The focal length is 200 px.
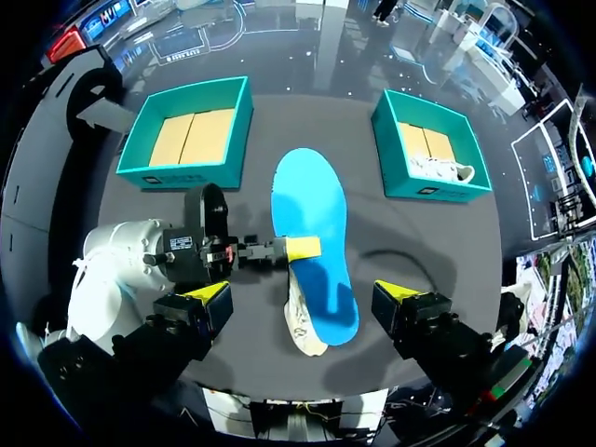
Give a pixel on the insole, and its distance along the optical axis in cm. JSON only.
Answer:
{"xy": [331, 233], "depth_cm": 21.8}

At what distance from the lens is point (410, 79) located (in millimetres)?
474

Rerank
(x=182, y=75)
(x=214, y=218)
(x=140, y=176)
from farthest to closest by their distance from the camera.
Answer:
(x=182, y=75) > (x=140, y=176) > (x=214, y=218)

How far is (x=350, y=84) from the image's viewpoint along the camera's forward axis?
0.545 metres

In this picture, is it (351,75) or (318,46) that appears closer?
(318,46)

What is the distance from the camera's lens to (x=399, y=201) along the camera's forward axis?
527 millimetres

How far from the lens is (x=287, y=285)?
18.25 inches

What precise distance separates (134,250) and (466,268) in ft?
2.747

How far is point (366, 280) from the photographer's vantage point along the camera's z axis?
47.3 cm

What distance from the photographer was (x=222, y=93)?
0.491 m

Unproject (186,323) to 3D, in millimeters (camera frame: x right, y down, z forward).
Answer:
(-45, 43, 59)

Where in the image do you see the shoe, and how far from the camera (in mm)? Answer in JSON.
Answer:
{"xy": [303, 330], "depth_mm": 374}

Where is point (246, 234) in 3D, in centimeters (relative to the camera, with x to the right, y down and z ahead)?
(-14.2, 4.9, 48.7)

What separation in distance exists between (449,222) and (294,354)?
2.019ft

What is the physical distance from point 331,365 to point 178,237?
0.491 meters

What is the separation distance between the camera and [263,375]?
15.54 inches

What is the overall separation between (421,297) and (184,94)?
0.720 metres

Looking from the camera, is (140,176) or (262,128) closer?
(140,176)

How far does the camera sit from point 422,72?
1.403ft
